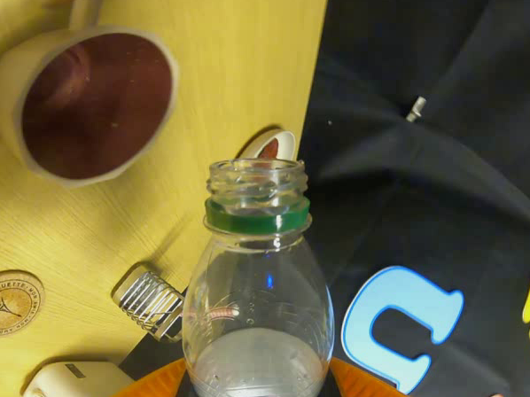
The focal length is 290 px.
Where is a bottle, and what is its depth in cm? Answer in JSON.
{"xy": [256, 302], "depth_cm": 9.2}
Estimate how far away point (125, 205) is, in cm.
30.7
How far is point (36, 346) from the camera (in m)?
0.26
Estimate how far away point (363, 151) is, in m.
0.84
